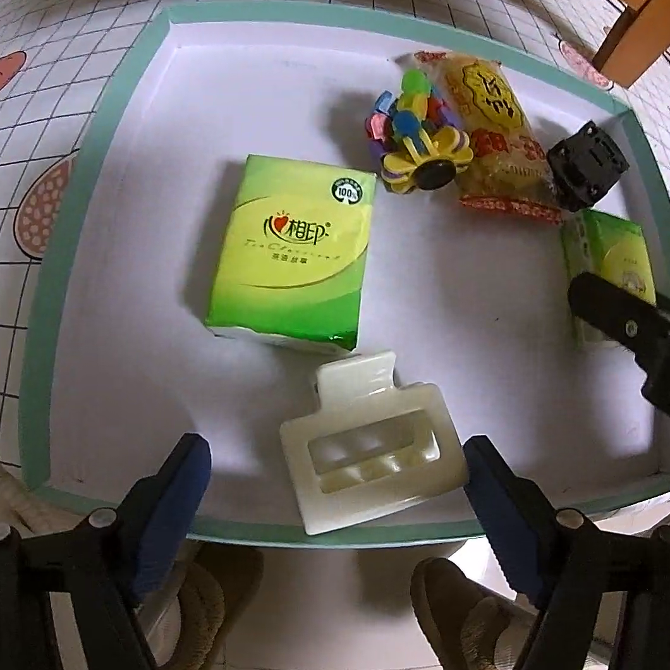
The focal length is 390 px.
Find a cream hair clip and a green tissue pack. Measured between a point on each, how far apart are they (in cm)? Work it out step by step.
Cream hair clip: pixel (371, 446), depth ≈ 11.2 cm
Green tissue pack: pixel (293, 251), depth ≈ 12.0 cm
Offset in the image plane ≈ 6.4 cm
Depth offset = 12.0 - 11.2 = 0.8 cm
Distance = sqrt(offset in the image plane^2 + depth offset^2) = sqrt(6.4^2 + 0.8^2) = 6.4 cm
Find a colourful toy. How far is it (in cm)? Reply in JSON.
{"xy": [416, 136], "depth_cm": 12.3}
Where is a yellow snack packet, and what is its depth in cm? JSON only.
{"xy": [493, 117], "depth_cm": 14.1}
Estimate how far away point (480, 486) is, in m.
0.095
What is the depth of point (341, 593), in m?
0.507
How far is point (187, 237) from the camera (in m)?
0.141
